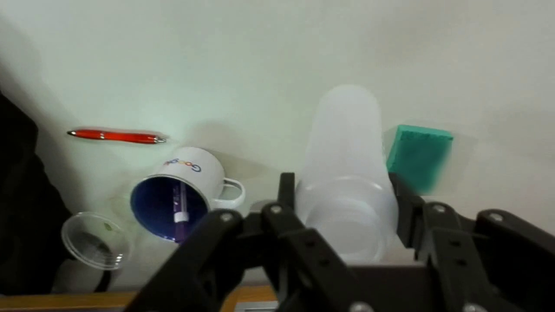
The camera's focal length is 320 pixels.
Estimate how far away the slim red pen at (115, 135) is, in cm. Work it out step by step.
True span ~ 13.2 cm
Edges: (67, 132), (166, 140)
Span in the image = sqrt((166 - 67)**2 + (140 - 132)**2) = 99 px
Distance = focal length * true span / span in the image = 320 * 13.2 / 99 = 42.7 cm
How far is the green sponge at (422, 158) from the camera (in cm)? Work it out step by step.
True span ~ 6.8 cm
Edges: (391, 147), (442, 166)
Span in the image = sqrt((442 - 391)**2 + (166 - 147)**2) = 54 px
Distance = focal length * true span / span in the image = 320 * 6.8 / 54 = 40.3 cm
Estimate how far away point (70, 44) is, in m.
0.39
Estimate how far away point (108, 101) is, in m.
0.42
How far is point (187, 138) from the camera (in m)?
0.43
